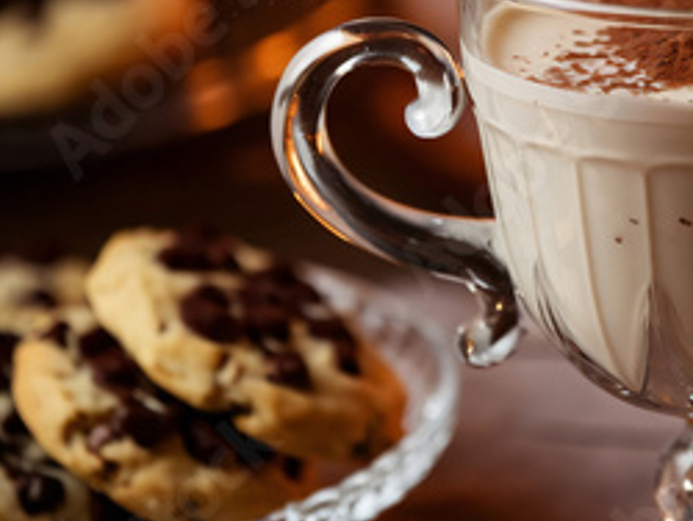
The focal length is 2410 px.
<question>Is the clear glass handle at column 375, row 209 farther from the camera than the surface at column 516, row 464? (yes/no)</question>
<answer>no</answer>
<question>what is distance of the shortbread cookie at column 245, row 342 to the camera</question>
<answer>39.7 centimeters.</answer>
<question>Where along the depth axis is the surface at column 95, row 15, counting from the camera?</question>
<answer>I'd estimate 55.9 centimeters.</answer>
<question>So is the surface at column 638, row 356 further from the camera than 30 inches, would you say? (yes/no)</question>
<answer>no</answer>
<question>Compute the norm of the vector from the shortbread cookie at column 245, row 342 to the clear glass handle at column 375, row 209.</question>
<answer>3.8 centimeters</answer>
